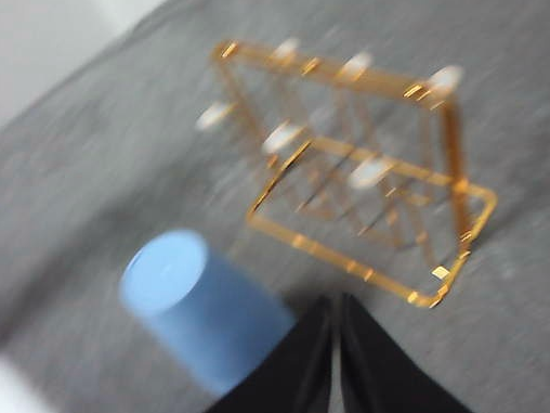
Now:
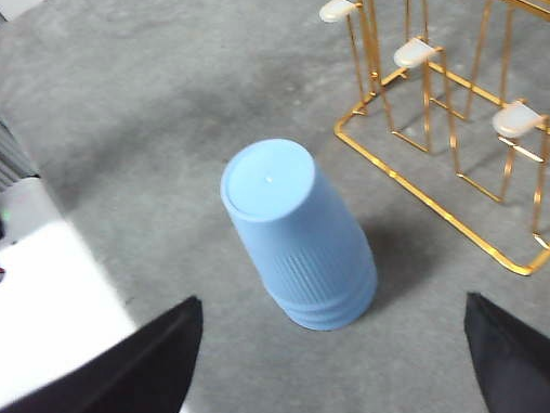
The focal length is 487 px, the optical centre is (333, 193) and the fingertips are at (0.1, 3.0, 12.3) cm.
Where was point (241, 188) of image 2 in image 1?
[142, 284]
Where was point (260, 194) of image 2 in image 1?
[159, 285]
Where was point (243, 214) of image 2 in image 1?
[146, 306]
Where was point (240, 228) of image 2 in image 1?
[149, 320]
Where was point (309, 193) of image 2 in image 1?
[203, 273]
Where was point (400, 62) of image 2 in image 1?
[270, 148]
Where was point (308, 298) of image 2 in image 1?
[231, 376]
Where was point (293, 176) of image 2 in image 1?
[188, 262]
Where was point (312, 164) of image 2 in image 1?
[205, 247]
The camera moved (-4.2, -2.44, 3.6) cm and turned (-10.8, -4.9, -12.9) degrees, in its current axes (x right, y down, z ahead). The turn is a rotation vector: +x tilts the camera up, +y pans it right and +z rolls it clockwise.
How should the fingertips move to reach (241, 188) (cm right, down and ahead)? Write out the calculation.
In image 1: (142, 284)
Lens distortion: small
With the camera's turn undone = (142, 284) rotated by (10.8, 4.9, 12.9) degrees = (185, 152)
Shift in x = 185 - 241 = -56 px
Pixels from centre = 185 - 333 = -148 px
Depth = (focal length × move right - pixels from centre × move ahead) / shift = (487 × (-4.2) - (-148) × 3.6) / (-56) = (-2045.4 - (-532.8)) / (-56) = -1512.6 / (-56) = 27.0 cm
Right of the camera = (x - centre x) × depth / focal length = (241 - 333) × 27.0 / 487 = -5.1 cm
Down from the camera = (y - centre y) × depth / focal length = (188 - 193) × 27.0 / 487 = -0.3 cm
Offset = (right, down, depth) - fingertips = (-5.1, -0.3, 27.0) - (0.1, 3.0, 12.3) = (-5.2, -3.3, 14.7) cm
Between the fingers? no
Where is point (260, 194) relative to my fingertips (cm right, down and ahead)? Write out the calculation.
In image 1: (159, 285)
Lens distortion: small
With the camera's turn undone = (159, 285) rotated by (10.8, 4.9, 12.9) degrees = (201, 157)
Shift in x = 201 - 260 = -59 px
Pixels from centre = 201 - 333 = -132 px
Depth = (focal length × move right - pixels from centre × move ahead) / shift = (487 × (-4.2) - (-132) × 3.6) / (-59) = (-2045.4 - (-475.2)) / (-59) = -1570.2 / (-59) = 26.6 cm
Right of the camera = (x - centre x) × depth / focal length = (260 - 333) × 26.6 / 487 = -4.0 cm
Down from the camera = (y - centre y) × depth / focal length = (194 - 193) × 26.6 / 487 = 0.1 cm
Offset = (right, down, depth) - fingertips = (-4.0, 0.1, 26.6) - (0.1, 3.0, 12.3) = (-4.1, -2.9, 14.3) cm
Between the fingers? no
